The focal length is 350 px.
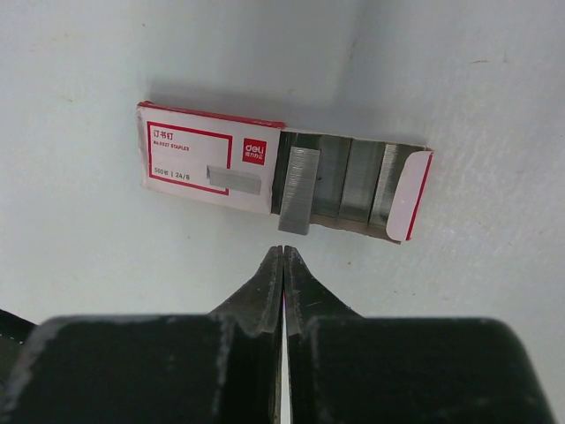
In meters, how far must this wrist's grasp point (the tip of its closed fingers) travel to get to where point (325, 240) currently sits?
0.02

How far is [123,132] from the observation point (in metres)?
0.17

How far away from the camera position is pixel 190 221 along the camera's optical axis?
175mm

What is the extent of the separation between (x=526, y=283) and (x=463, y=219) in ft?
0.12

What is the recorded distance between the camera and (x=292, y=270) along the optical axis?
0.11m

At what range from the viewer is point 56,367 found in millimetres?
31

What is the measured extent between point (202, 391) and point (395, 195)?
0.376ft

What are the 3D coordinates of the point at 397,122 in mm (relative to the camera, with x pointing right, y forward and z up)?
(43, 133, 35)

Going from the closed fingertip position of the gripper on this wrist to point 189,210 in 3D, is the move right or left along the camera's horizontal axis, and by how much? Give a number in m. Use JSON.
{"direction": "left", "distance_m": 0.048}

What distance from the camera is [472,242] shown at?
14.0cm

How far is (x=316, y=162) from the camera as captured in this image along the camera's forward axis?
139mm

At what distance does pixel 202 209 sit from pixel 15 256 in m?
0.15

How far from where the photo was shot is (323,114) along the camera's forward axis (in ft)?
0.46

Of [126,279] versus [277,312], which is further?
[126,279]

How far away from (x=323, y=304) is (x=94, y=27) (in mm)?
158

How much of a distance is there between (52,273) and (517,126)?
0.860 ft

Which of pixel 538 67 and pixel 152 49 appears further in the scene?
pixel 152 49

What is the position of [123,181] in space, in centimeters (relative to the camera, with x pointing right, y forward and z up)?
(-8.5, 17.9, 1.7)

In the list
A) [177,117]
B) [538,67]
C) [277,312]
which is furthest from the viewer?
[177,117]

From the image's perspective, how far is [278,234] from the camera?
0.16 m

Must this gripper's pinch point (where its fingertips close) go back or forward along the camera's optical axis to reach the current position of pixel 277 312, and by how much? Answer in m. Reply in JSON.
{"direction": "back", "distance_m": 0.070}

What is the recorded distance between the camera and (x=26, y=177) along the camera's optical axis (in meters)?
0.20

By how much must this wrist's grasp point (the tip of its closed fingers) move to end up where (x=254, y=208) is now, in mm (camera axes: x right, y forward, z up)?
(-13, 1, 20)

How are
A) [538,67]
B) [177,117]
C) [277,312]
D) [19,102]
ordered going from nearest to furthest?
[277,312], [538,67], [177,117], [19,102]

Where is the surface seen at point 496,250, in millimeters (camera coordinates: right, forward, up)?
(85, 138, -15)

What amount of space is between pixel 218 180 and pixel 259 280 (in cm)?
6.3

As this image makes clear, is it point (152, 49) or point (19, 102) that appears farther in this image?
point (19, 102)
